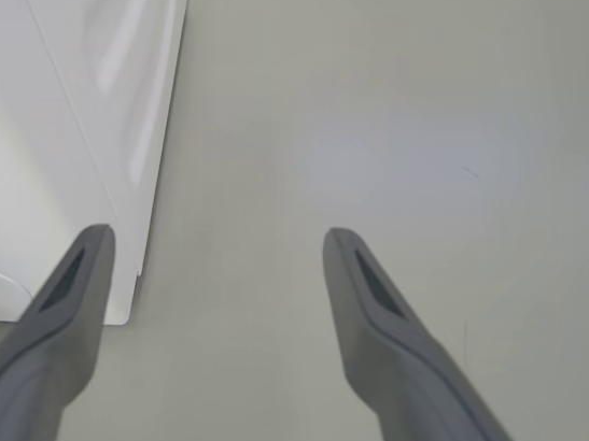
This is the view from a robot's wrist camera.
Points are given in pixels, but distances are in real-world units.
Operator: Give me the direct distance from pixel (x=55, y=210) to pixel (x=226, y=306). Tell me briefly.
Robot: The Euclidean distance from pixel (x=55, y=210) to pixel (x=226, y=306) measures 0.173 m.
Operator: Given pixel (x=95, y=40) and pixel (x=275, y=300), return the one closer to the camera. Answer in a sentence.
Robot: Between pixel (x=275, y=300) and pixel (x=95, y=40), the nearer to the camera turns out to be pixel (x=95, y=40).
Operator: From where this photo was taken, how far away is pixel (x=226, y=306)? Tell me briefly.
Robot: Pixel (x=226, y=306) sits 0.374 m from the camera.
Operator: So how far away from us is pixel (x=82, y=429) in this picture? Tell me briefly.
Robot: Pixel (x=82, y=429) is at a depth of 0.327 m.
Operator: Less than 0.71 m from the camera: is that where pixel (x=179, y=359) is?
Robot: yes
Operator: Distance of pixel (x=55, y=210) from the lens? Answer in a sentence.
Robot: In this image, the depth of pixel (x=55, y=210) is roughly 0.224 m.
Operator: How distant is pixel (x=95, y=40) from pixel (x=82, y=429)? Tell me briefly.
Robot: The distance separating pixel (x=82, y=429) and pixel (x=95, y=40) is roughly 0.237 m.
